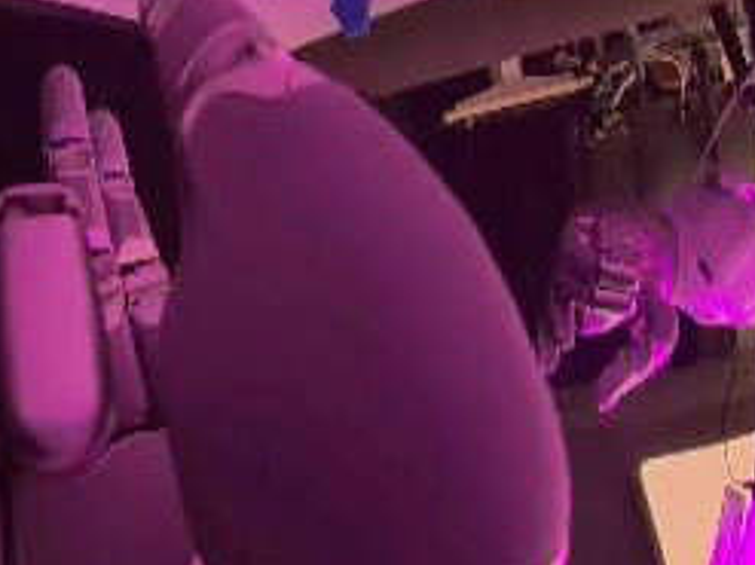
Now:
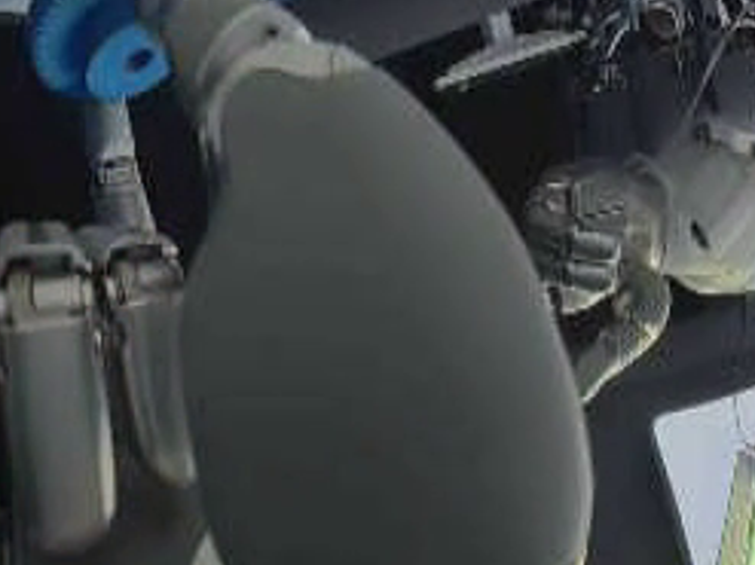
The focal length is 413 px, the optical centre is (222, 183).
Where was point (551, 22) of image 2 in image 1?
[559, 69]
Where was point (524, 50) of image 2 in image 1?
[530, 92]
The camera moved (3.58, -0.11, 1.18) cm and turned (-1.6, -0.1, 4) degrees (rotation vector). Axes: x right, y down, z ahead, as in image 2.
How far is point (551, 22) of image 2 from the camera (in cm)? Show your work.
Match in image 1: (559, 69)
Lens distortion: too large to triangulate
Depth ≈ 107.1 cm
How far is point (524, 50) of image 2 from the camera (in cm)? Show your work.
Match in image 1: (530, 92)
Lens distortion: too large to triangulate
Depth ≈ 109.9 cm
